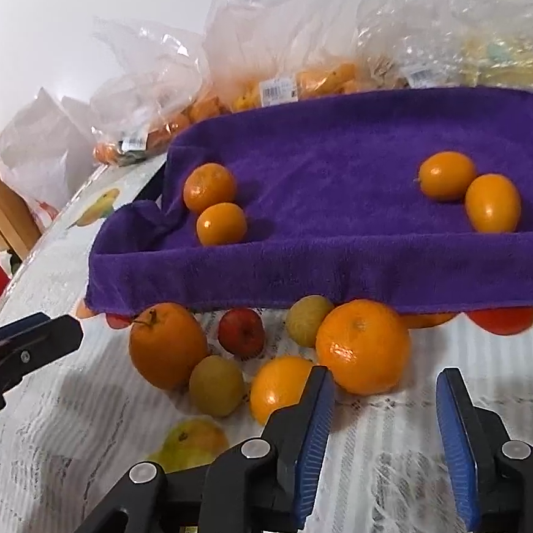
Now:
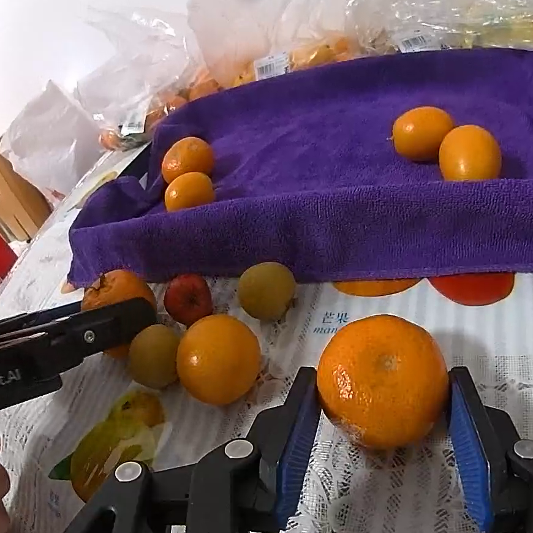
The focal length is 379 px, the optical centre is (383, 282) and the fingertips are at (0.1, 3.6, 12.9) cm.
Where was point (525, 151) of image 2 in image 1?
out of view
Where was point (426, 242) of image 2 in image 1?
[466, 282]
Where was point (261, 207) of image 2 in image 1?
[319, 249]
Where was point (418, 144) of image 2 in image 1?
[444, 188]
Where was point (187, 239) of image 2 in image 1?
[236, 272]
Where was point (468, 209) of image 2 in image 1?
[504, 257]
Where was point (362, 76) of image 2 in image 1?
[374, 108]
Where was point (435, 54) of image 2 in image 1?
[446, 92]
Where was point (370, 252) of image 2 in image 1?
[416, 290]
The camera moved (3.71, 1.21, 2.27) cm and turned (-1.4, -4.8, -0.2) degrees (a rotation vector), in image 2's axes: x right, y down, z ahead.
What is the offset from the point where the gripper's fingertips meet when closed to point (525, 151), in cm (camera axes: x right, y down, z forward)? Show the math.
In image 1: out of view, so can't triangulate
Estimated depth ≈ 19.5 cm
Right of the camera ≈ 8.1 cm
Down from the camera ≈ -7.4 cm
From the fingertips = (right, down, depth) − fingertips = (8.1, -7.4, 19.5) − (0.1, 3.6, 12.9) = (8.0, -11.0, 6.6) cm
Would the fingertips close on that exact spot? no
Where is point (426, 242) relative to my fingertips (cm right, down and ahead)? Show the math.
In image 1: (466, 282)
Lens distortion: small
Without the rotation = (466, 282) rotated by (1.4, 4.8, 0.2) degrees = (500, 273)
Parallax in x = 500 − 426 = 74 px
Pixels from centre = 500 − 383 = 117 px
Depth = (focal length × move right − pixels from centre × move ahead) ÷ parallax = (379 × 3.71 − 117 × 2.27) ÷ 74 = (1406.09 − 265.59) ÷ 74 = 1140.5 ÷ 74 = 15.4 cm
Right of the camera = (x − centre x) × depth ÷ focal length = (426 − 383) × 15.4 ÷ 379 = 1.7 cm
Down from the camera = (y − centre y) × depth ÷ focal length = (242 − 282) × 15.4 ÷ 379 = -1.6 cm
From the fingertips = (right, down, depth) − fingertips = (1.7, -1.6, 15.4) − (0.1, 3.6, 12.9) = (1.6, -5.2, 2.5) cm
Would the fingertips close on that exact spot? no
